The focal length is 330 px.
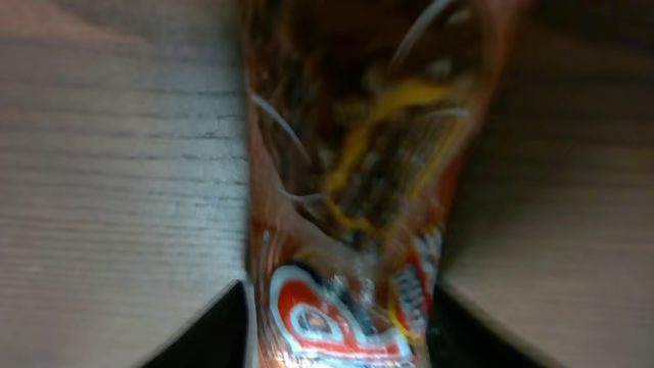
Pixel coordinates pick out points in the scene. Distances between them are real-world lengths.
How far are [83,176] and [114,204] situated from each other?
0.033ft

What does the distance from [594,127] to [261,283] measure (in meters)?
0.081

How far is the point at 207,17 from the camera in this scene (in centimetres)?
6.3

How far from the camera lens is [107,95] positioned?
0.236 ft

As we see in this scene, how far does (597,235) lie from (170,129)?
110 mm

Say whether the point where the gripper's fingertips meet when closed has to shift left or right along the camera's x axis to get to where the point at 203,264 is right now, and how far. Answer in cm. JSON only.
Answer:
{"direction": "left", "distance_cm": 3.5}

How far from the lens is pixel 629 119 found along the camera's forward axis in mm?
69

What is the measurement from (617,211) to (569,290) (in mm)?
29

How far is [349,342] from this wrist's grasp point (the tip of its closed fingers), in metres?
0.022

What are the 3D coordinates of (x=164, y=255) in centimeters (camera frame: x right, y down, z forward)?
(-4.7, 2.1, 9.6)

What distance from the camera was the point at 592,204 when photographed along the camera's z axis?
8.1cm

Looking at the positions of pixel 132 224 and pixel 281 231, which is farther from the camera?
pixel 132 224

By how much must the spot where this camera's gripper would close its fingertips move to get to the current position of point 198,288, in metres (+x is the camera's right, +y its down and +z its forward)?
(-0.039, -0.002, 0.008)

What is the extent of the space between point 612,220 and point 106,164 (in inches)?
5.01

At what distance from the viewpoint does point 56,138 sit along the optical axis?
78mm

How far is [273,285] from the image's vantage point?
0.243 ft

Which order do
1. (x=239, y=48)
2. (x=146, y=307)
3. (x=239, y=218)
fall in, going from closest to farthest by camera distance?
1. (x=239, y=48)
2. (x=239, y=218)
3. (x=146, y=307)

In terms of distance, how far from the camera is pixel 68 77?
7.0cm

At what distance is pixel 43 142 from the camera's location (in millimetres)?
79

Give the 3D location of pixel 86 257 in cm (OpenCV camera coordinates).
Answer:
(-7.1, 2.2, 9.8)

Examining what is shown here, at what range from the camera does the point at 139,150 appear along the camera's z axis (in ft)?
0.258

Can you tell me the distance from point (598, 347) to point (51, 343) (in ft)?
0.637

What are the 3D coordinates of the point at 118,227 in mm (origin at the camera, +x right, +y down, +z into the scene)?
(-57, 12, 92)

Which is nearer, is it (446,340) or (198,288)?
(446,340)

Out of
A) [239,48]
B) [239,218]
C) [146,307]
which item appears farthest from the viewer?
[146,307]

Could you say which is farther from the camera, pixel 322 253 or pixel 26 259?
pixel 26 259
